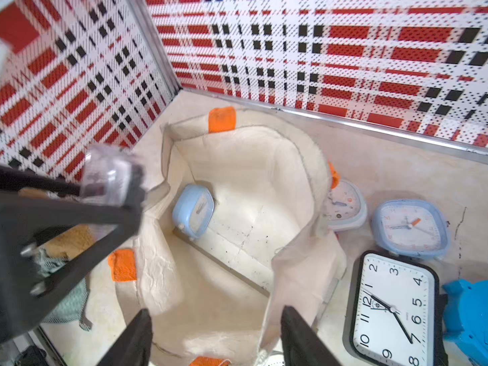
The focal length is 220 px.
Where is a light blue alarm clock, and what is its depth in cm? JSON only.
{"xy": [408, 223], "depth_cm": 37.1}
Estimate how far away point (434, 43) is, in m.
0.378
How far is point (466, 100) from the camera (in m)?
0.417
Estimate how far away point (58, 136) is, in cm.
57.7
